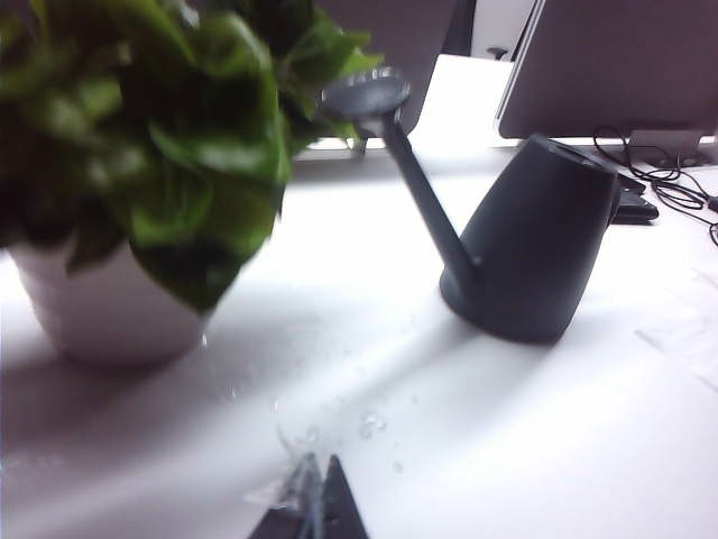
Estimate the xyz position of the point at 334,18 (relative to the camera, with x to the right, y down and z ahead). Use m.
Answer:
(-0.042, -0.317, 0.644)

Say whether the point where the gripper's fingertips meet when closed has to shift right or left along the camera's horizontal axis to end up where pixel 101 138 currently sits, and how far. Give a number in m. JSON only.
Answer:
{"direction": "left", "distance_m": 0.092}

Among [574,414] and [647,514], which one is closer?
[647,514]

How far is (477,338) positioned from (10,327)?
0.370 metres

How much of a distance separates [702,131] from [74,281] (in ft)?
4.930

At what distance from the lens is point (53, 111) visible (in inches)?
7.31

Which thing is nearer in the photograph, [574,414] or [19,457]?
[19,457]

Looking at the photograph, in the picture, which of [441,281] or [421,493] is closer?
[421,493]

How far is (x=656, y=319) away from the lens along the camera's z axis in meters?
0.578

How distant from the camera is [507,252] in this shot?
1.490 ft

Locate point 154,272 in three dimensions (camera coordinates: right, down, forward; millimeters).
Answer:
(-94, 1, 225)

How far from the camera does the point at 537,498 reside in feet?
1.125

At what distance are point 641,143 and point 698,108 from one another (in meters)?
0.193

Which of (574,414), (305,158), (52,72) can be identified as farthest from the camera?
(305,158)

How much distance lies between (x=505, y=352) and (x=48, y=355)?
362mm

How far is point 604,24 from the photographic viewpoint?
2.986 feet

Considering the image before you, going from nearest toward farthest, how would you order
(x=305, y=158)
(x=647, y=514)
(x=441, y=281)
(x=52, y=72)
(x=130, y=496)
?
(x=52, y=72) < (x=130, y=496) < (x=647, y=514) < (x=441, y=281) < (x=305, y=158)

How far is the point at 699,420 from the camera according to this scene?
450mm

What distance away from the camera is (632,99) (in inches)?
43.01

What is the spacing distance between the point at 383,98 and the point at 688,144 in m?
1.277

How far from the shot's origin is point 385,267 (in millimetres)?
534

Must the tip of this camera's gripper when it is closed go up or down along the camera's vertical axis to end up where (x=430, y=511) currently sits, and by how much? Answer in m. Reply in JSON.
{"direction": "down", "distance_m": 0.111}

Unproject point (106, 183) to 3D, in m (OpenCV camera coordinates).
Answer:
(-0.099, -0.033, 0.194)

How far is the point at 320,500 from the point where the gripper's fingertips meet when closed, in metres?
0.007

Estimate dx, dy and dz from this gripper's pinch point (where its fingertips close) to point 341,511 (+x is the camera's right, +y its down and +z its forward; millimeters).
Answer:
(5, 1, -11)

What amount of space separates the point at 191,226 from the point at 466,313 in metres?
0.335

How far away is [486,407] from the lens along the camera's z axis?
1.319 feet
